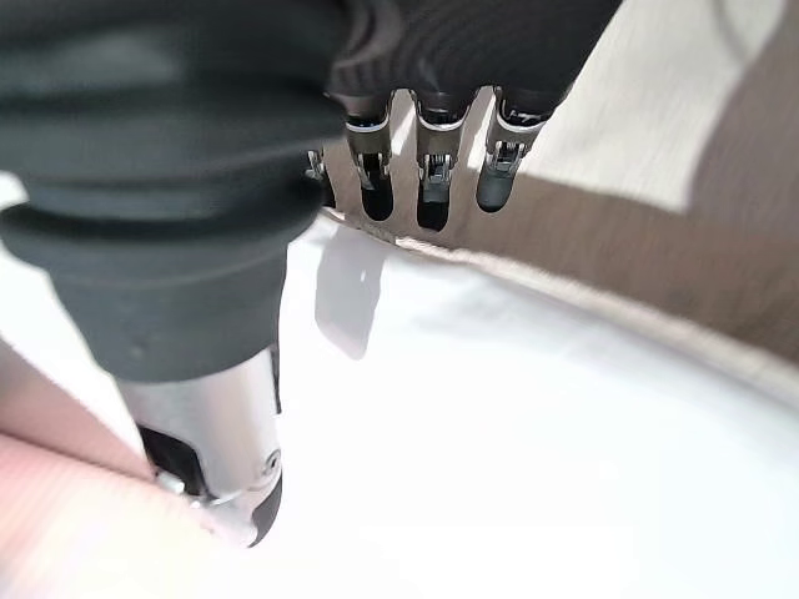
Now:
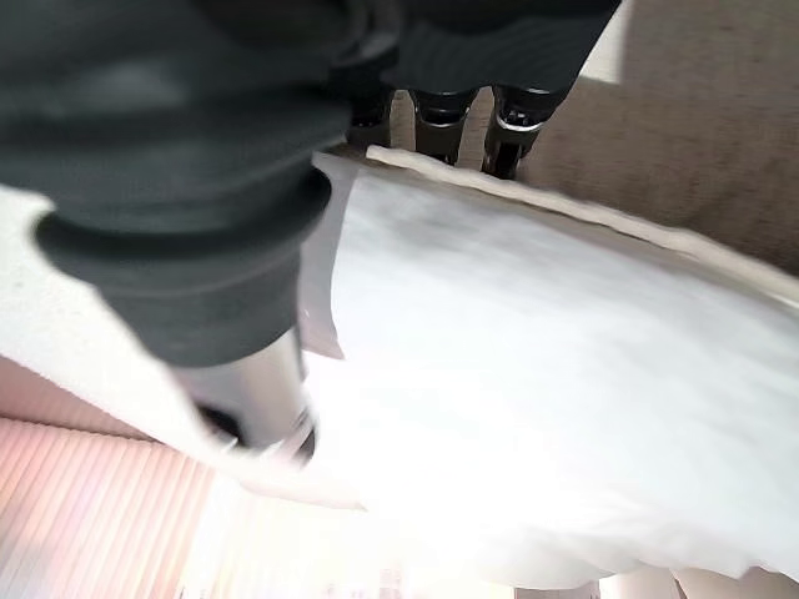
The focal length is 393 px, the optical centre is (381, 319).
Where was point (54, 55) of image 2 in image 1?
on the gripper
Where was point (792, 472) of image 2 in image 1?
out of view
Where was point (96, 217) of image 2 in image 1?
on the gripper
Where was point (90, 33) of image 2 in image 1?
on the gripper
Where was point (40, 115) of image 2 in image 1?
on the gripper
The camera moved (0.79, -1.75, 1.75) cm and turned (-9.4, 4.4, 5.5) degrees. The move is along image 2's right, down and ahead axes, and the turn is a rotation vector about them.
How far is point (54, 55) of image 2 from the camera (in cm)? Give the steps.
Same point in image 1: it moves with the camera, so can't triangulate
Depth ≈ 4.2 cm
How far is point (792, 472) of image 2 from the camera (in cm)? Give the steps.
Same point in image 1: out of view, so can't triangulate
Depth ≈ 14.1 cm
